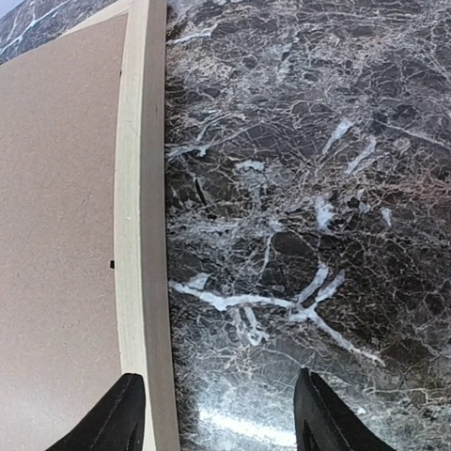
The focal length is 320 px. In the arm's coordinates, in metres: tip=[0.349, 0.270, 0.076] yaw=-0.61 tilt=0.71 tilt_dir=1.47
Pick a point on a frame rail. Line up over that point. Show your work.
Frame rail: at (144, 187)
Spot straight below the gripper: (270, 348)
Offset right in the image ≈ -0.063 m
Offset up in the image ≈ 0.084 m
Image right, in the arm's axes = (cos(yaw), sin(yaw)) = (cos(-0.61), sin(-0.61)) = (0.820, -0.573)
Image up, in the arm's axes = (-sin(yaw), cos(yaw)) = (0.573, 0.820)
Move = offset right · image right + offset up · image up = -0.063 · (0.820, -0.573) + 0.084 · (0.573, 0.820) = (-0.004, 0.105) m
Target = tip + move = (0.349, 0.270) + (-0.004, 0.105) = (0.345, 0.375) m
Distance to move = √((-0.004)² + 0.105²) = 0.105 m
Lined up already (within 0.02 m)? 0.105 ≥ 0.02, so no
